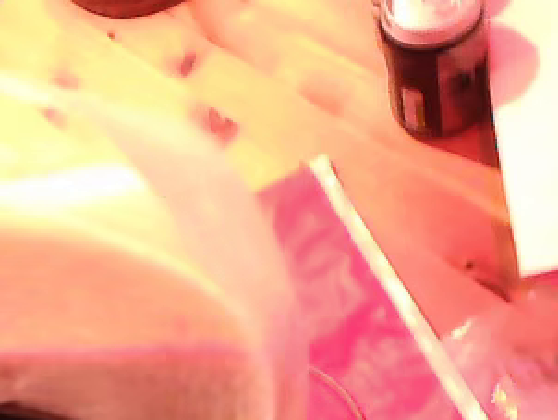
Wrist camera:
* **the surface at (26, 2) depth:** 80.9 centimeters
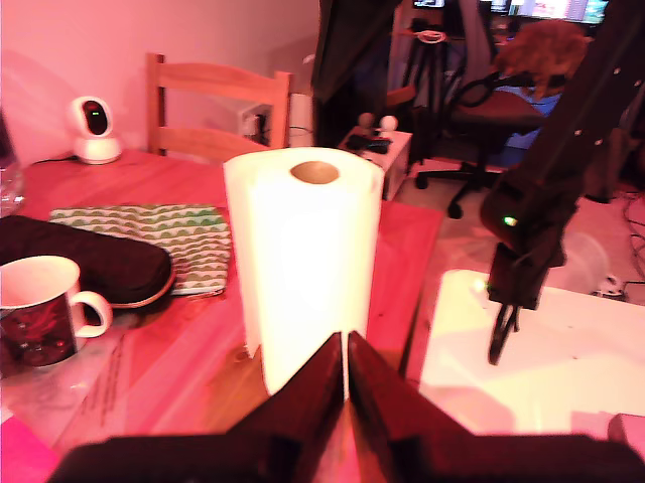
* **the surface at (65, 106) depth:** 85.8 centimeters
